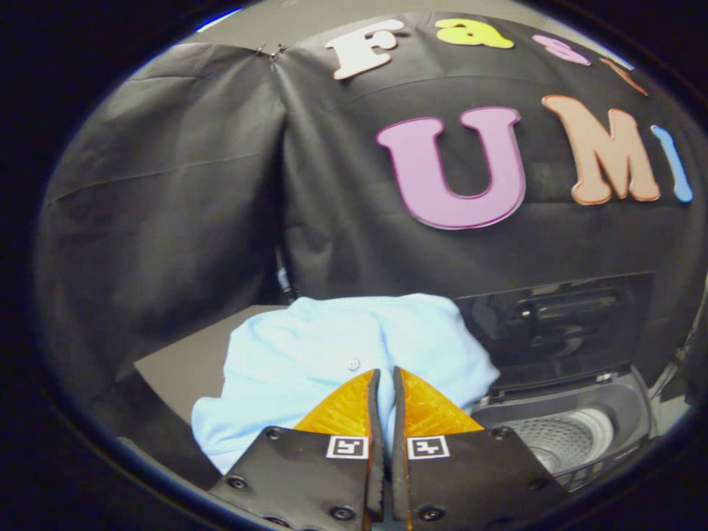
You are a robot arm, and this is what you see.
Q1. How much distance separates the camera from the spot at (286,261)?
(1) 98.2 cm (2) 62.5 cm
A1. (2)

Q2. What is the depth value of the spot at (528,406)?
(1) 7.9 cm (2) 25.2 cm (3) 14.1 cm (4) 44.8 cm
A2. (2)

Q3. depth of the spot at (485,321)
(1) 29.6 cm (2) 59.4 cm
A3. (1)

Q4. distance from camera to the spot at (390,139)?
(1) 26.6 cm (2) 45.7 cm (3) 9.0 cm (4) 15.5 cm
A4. (2)

